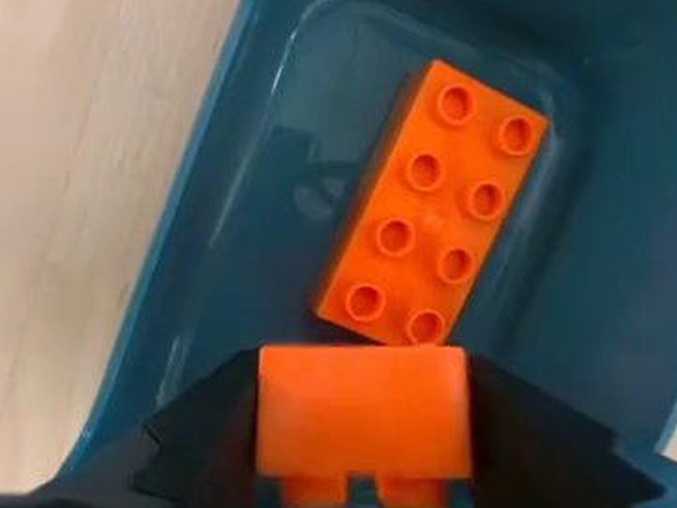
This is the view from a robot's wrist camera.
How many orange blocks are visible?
Two

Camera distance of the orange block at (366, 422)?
About 90 mm.

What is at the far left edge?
It is a pale surface with a wood-like grain.

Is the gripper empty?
No, the gripper is holding something.

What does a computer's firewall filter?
Network traffic

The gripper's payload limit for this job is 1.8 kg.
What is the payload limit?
1.8 kg

